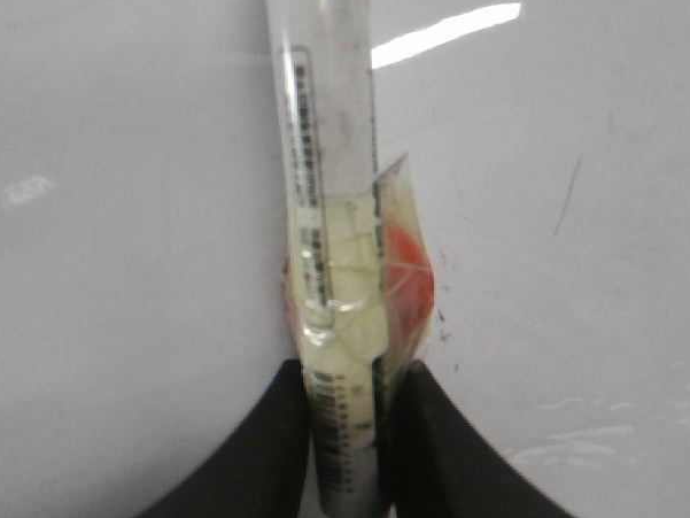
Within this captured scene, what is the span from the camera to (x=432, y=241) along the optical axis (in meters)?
0.12

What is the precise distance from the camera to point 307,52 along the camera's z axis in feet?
0.27

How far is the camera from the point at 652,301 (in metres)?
0.12

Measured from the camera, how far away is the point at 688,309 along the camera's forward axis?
124 mm

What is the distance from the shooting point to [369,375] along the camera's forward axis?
9.4 cm

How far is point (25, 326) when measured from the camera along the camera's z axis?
11.3 centimetres

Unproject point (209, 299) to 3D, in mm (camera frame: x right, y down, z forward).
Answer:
(-27, 8, 114)

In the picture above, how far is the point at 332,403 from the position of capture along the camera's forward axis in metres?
0.10

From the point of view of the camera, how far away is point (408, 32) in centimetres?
10.3

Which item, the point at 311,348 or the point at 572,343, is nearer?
the point at 311,348

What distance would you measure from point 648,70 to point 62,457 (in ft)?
0.46

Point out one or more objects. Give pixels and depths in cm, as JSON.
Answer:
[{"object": "short thin dark stroke", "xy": [570, 194], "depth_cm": 11.4}, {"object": "board", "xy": [125, 216], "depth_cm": 10.8}, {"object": "marker", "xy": [330, 195], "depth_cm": 8.5}]

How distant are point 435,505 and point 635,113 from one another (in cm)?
8.2

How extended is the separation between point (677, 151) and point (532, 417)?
6.4cm

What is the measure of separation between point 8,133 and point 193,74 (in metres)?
0.03

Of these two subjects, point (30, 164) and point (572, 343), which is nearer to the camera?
point (30, 164)

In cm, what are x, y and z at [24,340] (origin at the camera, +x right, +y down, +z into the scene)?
(-6.3, 1.6, 11.3)
